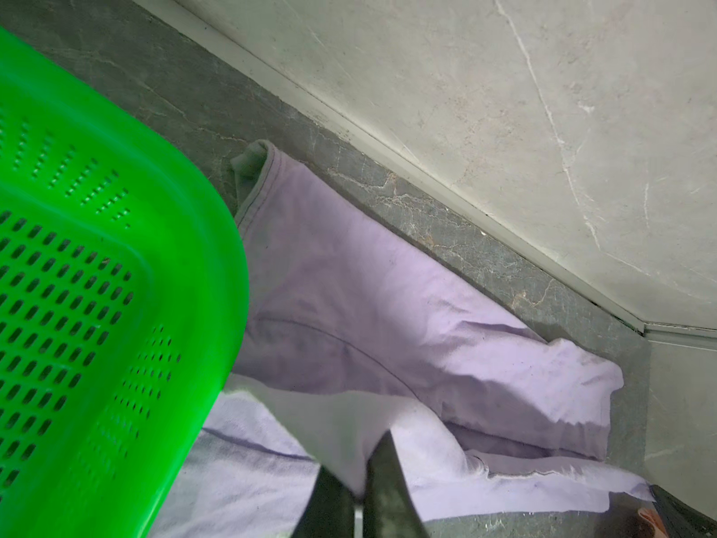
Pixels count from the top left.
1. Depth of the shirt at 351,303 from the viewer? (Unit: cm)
Approximately 26.5 centimetres
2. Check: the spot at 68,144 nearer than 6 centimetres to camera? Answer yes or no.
No
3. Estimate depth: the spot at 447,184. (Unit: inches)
Approximately 13.2 inches
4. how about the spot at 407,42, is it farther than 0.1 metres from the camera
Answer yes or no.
Yes
